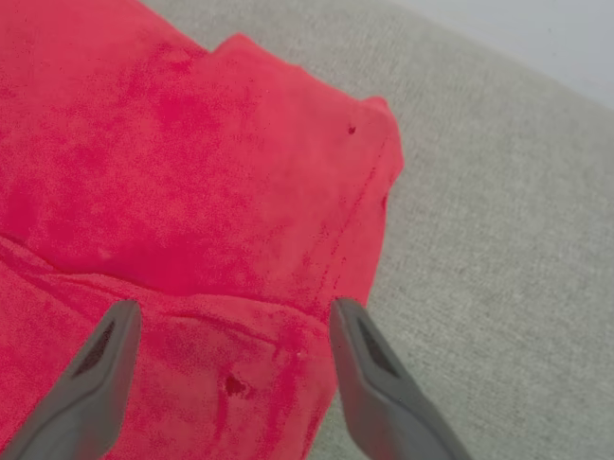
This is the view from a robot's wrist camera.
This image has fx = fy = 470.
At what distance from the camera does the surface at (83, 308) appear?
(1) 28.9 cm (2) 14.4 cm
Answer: (2) 14.4 cm
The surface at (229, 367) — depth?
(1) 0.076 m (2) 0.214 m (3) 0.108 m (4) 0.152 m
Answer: (4) 0.152 m
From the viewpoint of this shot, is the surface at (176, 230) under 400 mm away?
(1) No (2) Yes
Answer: (2) Yes
